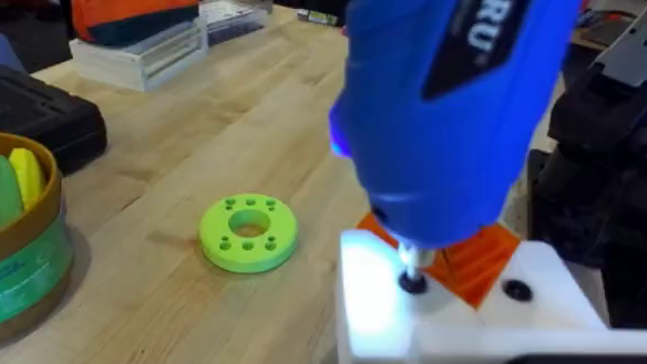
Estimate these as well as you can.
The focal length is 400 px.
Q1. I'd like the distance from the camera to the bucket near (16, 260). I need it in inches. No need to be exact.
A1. about 10 in

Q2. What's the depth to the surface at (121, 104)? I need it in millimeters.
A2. about 547 mm

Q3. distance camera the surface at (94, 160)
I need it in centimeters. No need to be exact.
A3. about 45 cm

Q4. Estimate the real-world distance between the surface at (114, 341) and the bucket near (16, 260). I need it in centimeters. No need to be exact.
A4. about 9 cm

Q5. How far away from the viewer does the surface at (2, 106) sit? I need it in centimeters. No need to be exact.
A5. about 40 cm

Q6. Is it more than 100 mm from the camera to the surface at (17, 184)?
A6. yes

